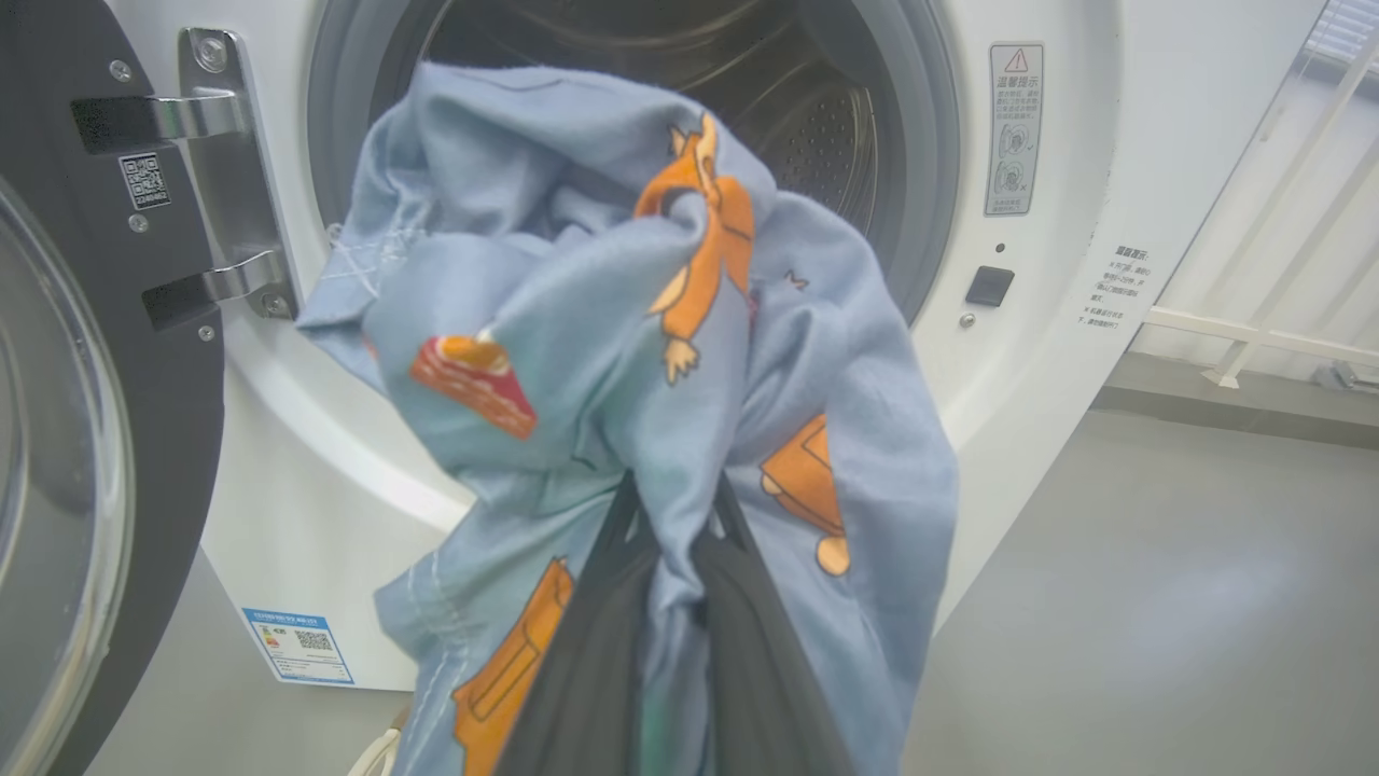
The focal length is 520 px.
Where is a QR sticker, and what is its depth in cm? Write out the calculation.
Position in the image: (143, 180)
Edge pixels: (136, 154), (154, 207)
Size in pixels = √((154 − 136)² + (207 − 154)²) = 56 px
Actual size ≈ 2.0 cm
Distance from the camera = focal length × actual size / size in pixels = 520 × 2.0 / 56 = 18.6 cm
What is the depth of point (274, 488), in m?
0.322
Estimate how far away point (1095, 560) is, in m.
0.781
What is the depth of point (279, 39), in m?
0.212
